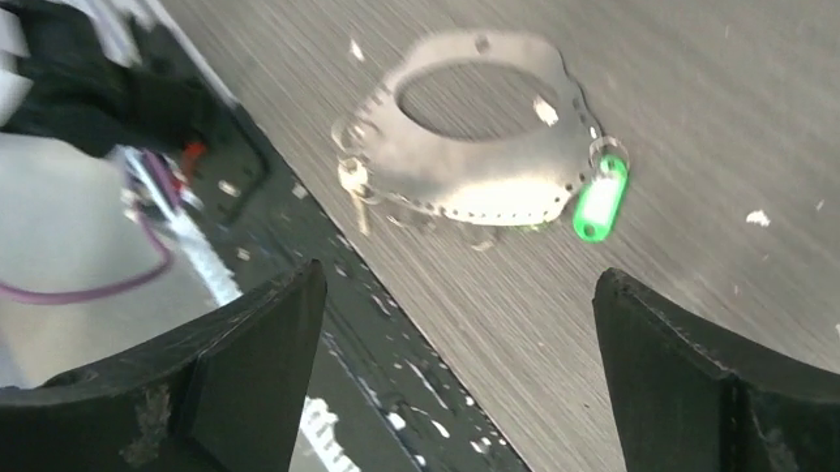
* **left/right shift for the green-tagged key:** right 0.076 meters
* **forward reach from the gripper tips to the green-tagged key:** 0.125 meters
